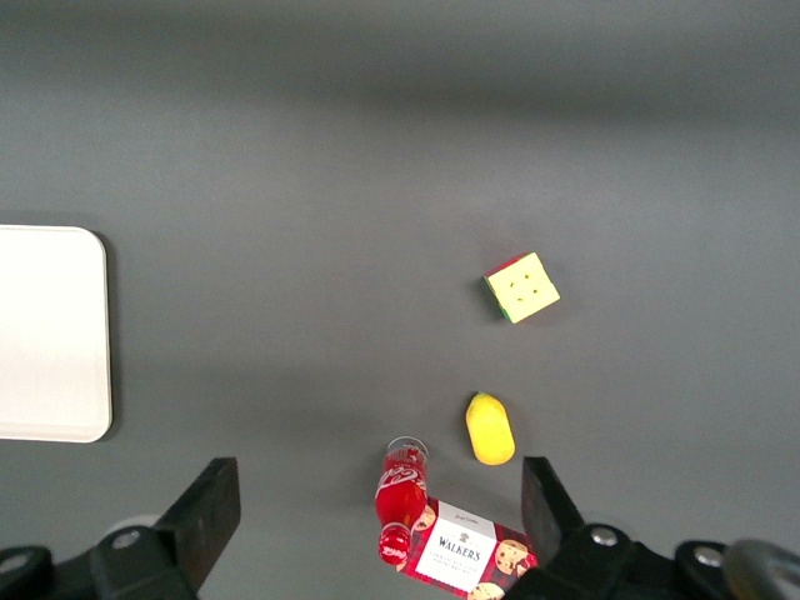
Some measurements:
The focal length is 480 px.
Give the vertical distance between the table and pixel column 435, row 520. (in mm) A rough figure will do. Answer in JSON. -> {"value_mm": 31}
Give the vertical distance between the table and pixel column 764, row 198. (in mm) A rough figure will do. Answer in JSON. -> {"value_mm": 0}
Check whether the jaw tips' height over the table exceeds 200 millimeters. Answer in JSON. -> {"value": true}
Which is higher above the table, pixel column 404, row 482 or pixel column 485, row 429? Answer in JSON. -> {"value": "pixel column 404, row 482"}
